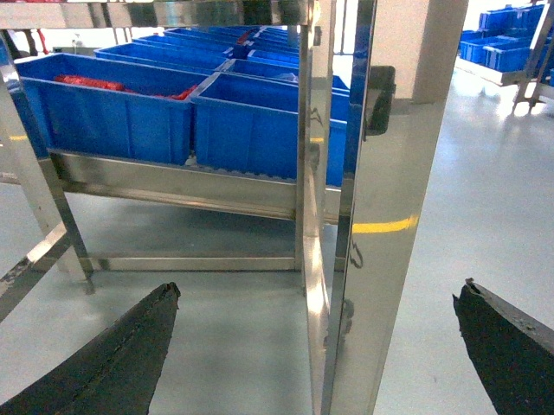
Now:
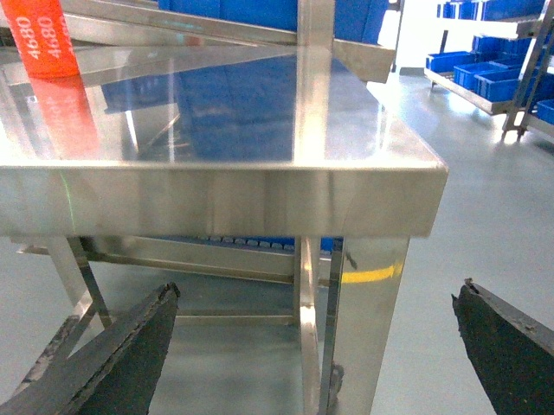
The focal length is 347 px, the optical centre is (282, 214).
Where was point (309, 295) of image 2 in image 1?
[314, 222]
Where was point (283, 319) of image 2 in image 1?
[283, 262]
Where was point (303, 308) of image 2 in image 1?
[307, 238]
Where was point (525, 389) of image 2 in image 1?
on the gripper
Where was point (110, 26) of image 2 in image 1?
out of view
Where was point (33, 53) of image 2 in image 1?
out of view
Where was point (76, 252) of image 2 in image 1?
[47, 168]
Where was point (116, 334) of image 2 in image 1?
on the gripper
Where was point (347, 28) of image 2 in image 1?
out of view
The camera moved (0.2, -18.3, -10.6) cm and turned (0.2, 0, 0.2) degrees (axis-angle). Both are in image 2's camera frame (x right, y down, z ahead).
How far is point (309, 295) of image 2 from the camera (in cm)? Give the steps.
Same point in image 1: (314, 222)
Lens distortion: small
Without the rotation = (314, 222) rotated by (-0.2, 0, -0.2) degrees = (314, 223)
Disparity in y = 223 − 295 = -72 px
Pixels from centre = 223 − 214 = 9 px
Depth = (focal length × move down − pixels from centre × move ahead) ÷ disparity = (347 × (-18.3) − 9 × (-10.6)) ÷ (-72) = (-6350.1 − (-95.4)) ÷ (-72) = -6254.7 ÷ (-72) = 86.9 cm
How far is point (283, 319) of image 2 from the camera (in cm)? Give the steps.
Same point in image 1: (283, 262)
Lens distortion: small
Without the rotation = (283, 262) rotated by (-0.2, 0, -0.2) degrees = (283, 263)
Disparity in y = 263 − 319 = -56 px
Pixels from centre = 263 − 214 = 49 px
Depth = (focal length × move down − pixels from centre × move ahead) ÷ disparity = (347 × (-18.3) − 49 × (-10.6)) ÷ (-56) = (-6350.1 − (-519.4)) ÷ (-56) = -5830.7 ÷ (-56) = 104.1 cm
